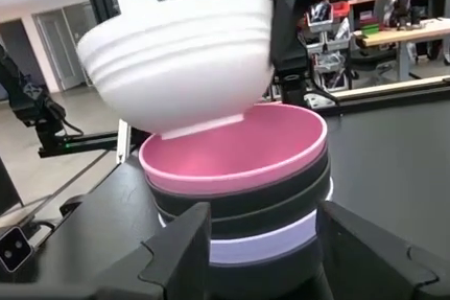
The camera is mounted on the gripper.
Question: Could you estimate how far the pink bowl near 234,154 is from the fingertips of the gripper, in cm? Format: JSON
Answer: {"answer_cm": 21.2}

